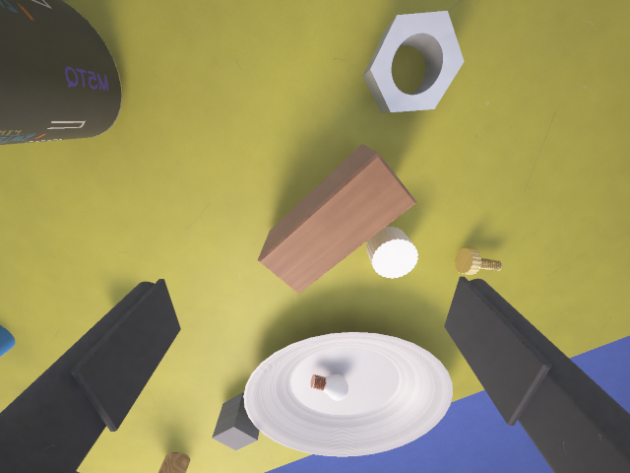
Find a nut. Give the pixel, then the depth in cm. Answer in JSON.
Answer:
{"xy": [435, 55], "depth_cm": 11.8}

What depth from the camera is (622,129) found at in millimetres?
145

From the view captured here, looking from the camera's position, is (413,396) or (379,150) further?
(413,396)

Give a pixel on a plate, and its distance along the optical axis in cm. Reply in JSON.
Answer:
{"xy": [374, 402], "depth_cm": 26.2}

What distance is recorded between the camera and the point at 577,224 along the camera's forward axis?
0.17m

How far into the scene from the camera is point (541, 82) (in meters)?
0.14

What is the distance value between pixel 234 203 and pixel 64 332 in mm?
215

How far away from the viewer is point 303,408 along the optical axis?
0.26m

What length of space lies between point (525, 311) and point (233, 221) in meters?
0.26

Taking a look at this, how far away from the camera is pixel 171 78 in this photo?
0.13 metres

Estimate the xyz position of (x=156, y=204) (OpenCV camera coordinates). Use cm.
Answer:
(-11.0, -2.2, 16.6)

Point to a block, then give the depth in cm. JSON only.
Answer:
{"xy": [335, 219], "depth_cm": 12.4}

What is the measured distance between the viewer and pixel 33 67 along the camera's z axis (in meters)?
0.09

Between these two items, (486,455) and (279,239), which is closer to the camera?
(279,239)

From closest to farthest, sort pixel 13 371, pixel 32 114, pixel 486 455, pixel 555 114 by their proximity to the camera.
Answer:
pixel 32 114
pixel 555 114
pixel 13 371
pixel 486 455

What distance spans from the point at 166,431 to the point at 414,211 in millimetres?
382

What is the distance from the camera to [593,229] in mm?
175

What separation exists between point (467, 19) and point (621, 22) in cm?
8.0

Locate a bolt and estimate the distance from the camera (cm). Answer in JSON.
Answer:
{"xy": [472, 262], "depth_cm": 16.6}

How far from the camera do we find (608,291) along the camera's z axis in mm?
200

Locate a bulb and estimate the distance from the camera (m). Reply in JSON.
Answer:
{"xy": [331, 385], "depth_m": 0.224}

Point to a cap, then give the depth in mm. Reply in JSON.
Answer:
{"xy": [392, 252], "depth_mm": 159}

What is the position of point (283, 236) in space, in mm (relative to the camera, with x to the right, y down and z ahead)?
(-17, 0, 131)
